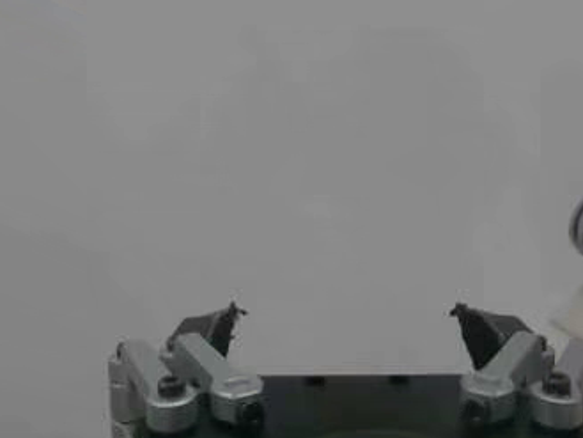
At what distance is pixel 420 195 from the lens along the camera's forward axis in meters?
0.610

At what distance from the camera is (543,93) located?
1.955 ft

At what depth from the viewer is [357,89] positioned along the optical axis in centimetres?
59.3

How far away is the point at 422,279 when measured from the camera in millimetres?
624

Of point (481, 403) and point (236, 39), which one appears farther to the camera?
point (236, 39)

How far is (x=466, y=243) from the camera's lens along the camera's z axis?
61.9 cm

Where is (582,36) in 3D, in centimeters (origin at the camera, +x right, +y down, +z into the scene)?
(30.6, -19.2, 58.8)

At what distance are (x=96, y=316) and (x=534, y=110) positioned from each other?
0.509 m

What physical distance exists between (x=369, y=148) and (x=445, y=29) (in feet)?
0.478

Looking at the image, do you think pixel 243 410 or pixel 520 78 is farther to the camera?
pixel 520 78

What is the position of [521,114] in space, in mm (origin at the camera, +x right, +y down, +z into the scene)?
(244, -110, 599)

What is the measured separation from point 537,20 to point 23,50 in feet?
1.731

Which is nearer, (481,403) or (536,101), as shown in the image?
(481,403)

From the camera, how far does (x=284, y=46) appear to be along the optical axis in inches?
23.09

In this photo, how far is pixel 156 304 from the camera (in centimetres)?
62.4

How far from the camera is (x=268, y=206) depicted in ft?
2.001

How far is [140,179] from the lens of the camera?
1.986ft

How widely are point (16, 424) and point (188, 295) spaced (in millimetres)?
230

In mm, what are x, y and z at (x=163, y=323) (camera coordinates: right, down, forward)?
(-133, 109, 627)

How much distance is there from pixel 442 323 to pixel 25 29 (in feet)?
1.732

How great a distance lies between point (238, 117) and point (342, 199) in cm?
13.7
